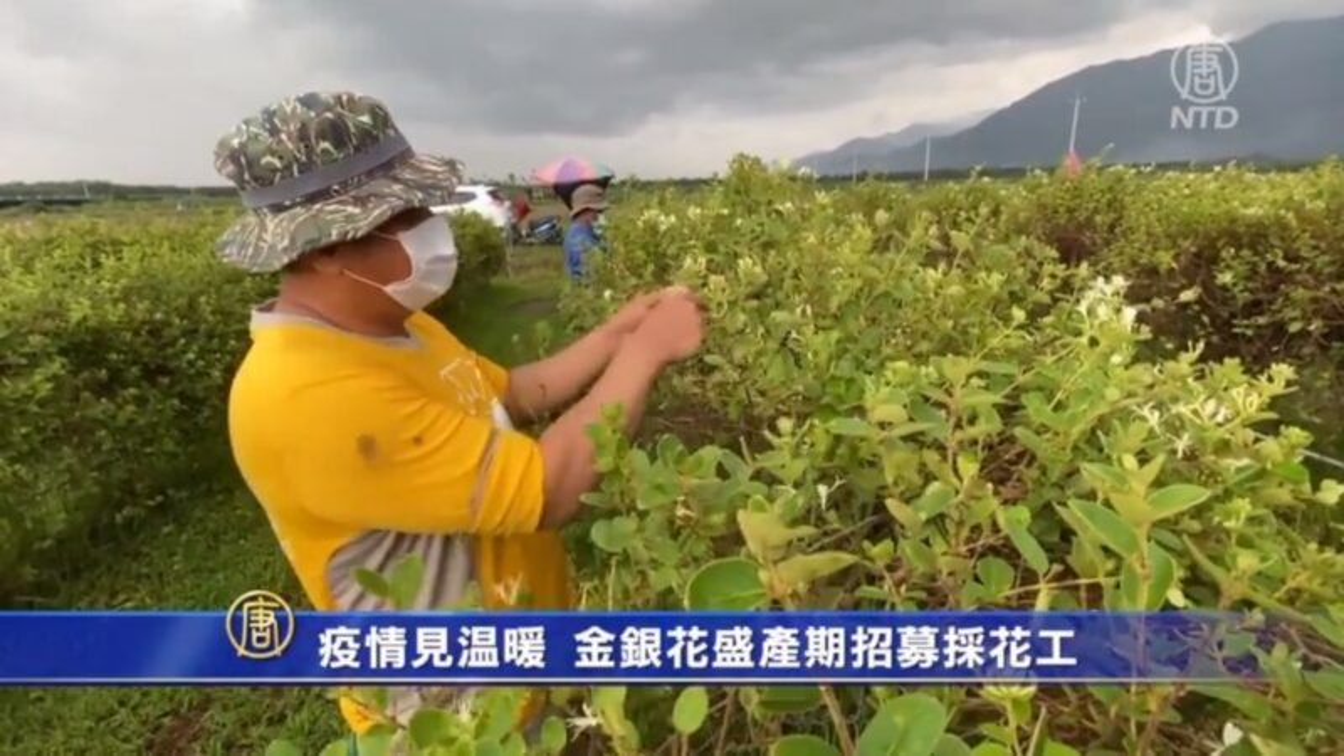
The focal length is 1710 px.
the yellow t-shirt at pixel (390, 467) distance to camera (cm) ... 219
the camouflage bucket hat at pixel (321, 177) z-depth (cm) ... 230
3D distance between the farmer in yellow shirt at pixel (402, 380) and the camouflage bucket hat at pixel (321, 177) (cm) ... 30
